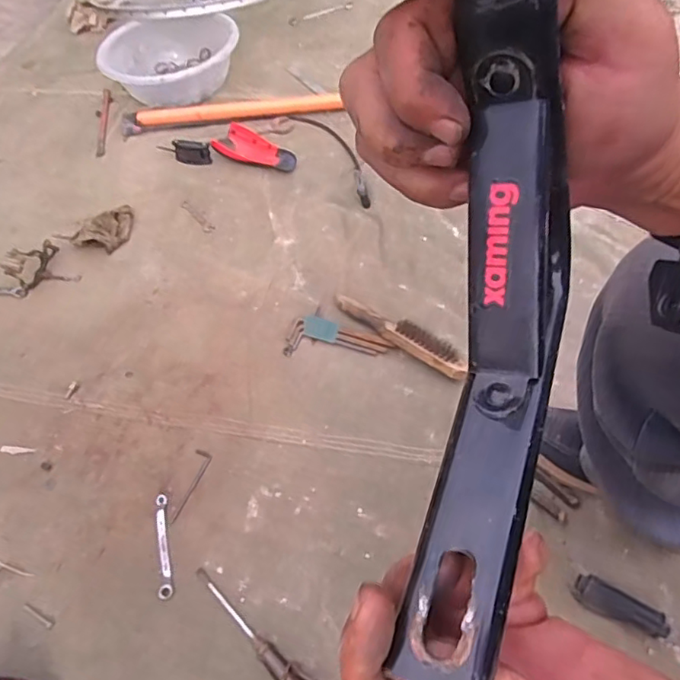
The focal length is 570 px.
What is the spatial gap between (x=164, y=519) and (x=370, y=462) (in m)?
0.298

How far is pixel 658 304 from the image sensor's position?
0.251m

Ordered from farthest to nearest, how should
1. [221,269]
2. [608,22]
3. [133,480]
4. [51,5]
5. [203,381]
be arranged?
[51,5]
[221,269]
[203,381]
[133,480]
[608,22]

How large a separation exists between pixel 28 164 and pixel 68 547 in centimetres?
92.1

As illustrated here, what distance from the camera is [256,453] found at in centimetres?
85.1

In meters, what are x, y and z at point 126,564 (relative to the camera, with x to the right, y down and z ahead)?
(-0.283, 0.298, 0.764)

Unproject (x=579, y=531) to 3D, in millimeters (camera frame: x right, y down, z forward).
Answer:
(303, 242, 727)

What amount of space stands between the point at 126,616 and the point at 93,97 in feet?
4.229

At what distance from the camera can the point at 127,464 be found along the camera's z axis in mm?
854

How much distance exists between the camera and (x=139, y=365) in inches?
37.84

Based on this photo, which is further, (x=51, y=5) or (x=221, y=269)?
(x=51, y=5)

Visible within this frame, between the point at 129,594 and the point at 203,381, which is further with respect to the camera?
the point at 203,381

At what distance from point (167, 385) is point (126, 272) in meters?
0.291

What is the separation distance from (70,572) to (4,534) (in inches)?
4.69

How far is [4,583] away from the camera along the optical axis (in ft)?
2.501

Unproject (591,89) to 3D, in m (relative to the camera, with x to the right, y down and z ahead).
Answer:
(0.085, -0.085, 0.195)

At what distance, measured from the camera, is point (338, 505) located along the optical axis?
31.31 inches

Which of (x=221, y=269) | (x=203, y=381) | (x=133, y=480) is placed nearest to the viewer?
(x=133, y=480)

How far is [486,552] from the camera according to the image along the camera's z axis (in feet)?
0.606

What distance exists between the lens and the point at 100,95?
1.487m

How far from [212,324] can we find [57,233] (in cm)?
45.5

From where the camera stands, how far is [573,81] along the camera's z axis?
0.645ft

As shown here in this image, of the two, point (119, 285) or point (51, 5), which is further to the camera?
point (51, 5)
